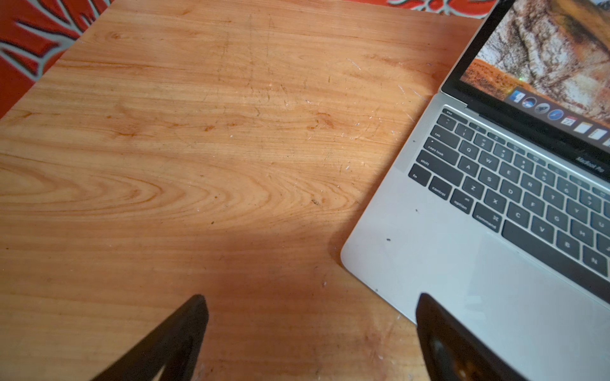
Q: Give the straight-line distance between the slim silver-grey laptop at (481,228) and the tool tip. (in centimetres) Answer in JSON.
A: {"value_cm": 15.4}
